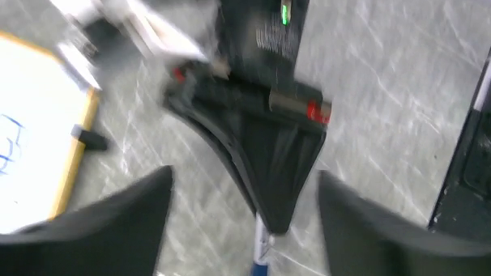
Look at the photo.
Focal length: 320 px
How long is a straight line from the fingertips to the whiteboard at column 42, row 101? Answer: 283 millimeters in a straight line.
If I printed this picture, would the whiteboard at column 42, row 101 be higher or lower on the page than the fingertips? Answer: The whiteboard at column 42, row 101 is higher in the picture.
